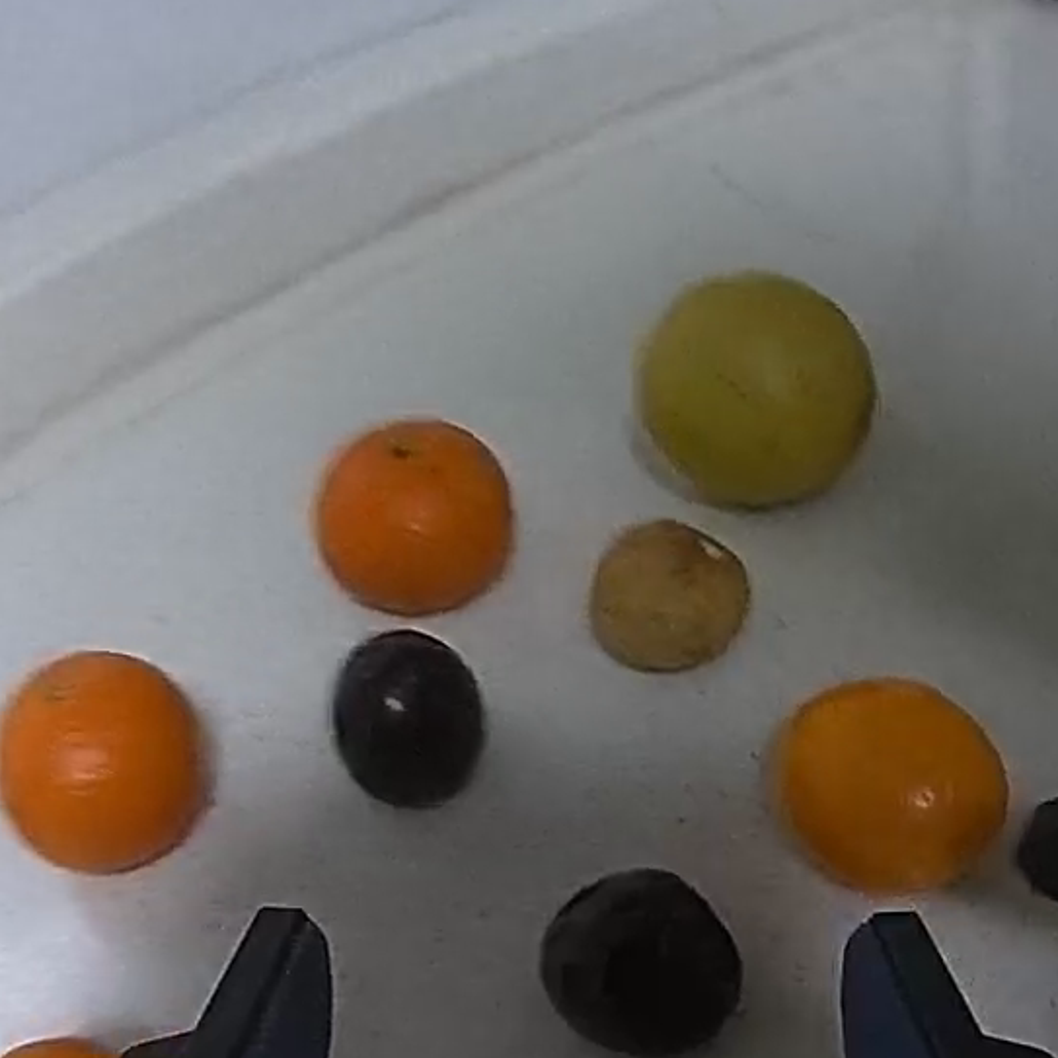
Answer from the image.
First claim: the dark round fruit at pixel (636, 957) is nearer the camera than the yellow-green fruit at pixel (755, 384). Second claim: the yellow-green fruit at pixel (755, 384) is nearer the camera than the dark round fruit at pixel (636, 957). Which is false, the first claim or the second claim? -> The second claim.
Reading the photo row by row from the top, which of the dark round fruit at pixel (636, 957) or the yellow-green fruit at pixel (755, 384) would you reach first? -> The yellow-green fruit.
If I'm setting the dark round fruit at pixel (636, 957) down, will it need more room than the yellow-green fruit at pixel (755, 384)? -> No.
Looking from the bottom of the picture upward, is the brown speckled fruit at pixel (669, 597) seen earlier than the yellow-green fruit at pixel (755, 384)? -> Yes.
